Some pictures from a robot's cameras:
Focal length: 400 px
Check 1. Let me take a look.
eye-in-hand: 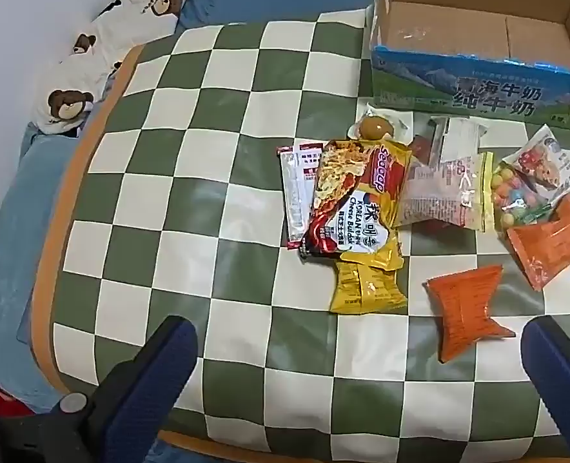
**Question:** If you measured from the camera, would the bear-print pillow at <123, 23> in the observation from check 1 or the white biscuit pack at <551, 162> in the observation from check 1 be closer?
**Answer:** white biscuit pack

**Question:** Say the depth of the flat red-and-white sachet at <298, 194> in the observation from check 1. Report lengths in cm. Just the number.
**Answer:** 43.4

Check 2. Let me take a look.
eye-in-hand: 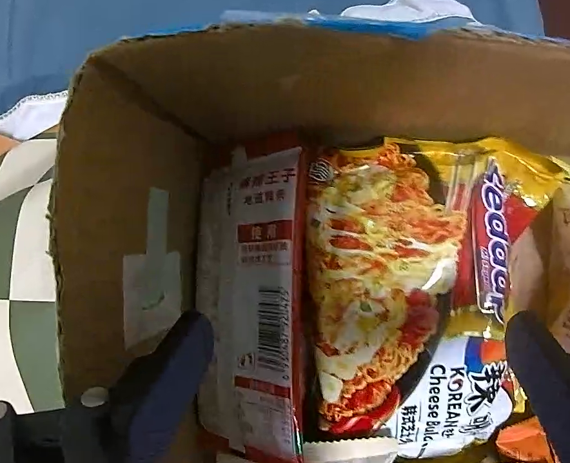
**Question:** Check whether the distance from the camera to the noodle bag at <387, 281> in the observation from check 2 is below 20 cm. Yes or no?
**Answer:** yes

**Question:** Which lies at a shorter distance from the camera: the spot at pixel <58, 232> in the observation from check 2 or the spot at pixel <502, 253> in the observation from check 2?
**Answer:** spot at pixel <58, 232> in the observation from check 2

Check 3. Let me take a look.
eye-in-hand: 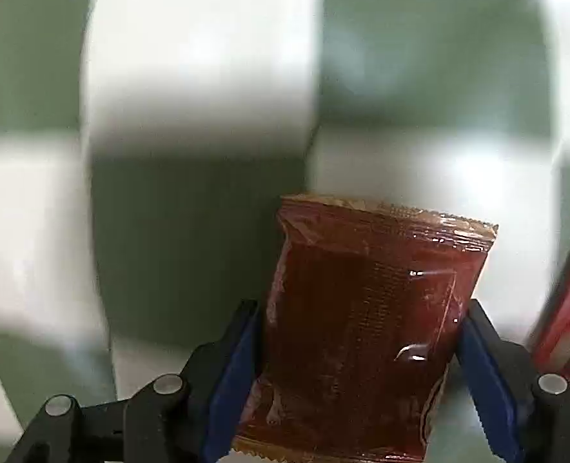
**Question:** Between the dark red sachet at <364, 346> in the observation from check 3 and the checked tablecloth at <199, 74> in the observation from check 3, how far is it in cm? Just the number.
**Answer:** 8.9

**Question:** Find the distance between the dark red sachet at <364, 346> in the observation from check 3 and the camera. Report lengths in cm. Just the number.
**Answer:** 9.5

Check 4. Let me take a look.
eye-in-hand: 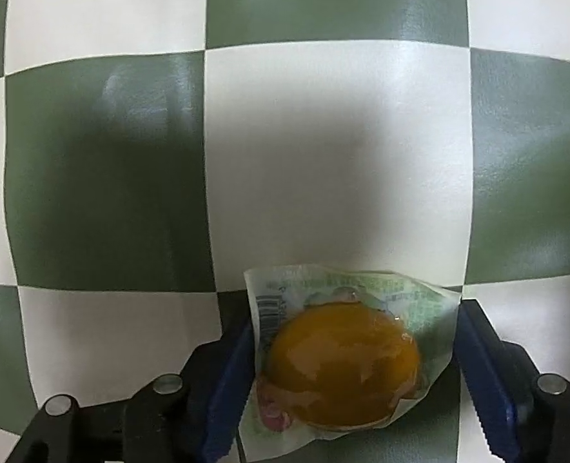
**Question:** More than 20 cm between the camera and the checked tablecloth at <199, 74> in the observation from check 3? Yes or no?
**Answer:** no

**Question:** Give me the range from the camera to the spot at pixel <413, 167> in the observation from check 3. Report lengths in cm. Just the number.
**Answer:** 10.2

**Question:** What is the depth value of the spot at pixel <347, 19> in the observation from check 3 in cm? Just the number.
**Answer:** 9.8

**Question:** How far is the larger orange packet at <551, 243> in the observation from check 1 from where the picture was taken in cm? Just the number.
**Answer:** 33.7

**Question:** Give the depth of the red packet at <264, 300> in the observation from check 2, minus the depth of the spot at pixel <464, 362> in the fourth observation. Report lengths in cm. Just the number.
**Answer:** 3.3

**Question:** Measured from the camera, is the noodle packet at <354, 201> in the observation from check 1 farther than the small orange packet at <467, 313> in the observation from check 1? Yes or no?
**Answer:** yes

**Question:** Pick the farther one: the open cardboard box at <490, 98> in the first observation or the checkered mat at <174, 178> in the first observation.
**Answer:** checkered mat

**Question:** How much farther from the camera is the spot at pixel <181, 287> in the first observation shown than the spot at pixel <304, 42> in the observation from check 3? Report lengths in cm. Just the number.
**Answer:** 32.5

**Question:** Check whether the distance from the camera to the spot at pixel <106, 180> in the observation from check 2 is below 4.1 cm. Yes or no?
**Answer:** no

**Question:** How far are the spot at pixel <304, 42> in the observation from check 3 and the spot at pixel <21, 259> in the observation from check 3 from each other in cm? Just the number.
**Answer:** 12.9

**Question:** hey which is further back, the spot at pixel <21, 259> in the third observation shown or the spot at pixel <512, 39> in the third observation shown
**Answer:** spot at pixel <21, 259> in the third observation shown

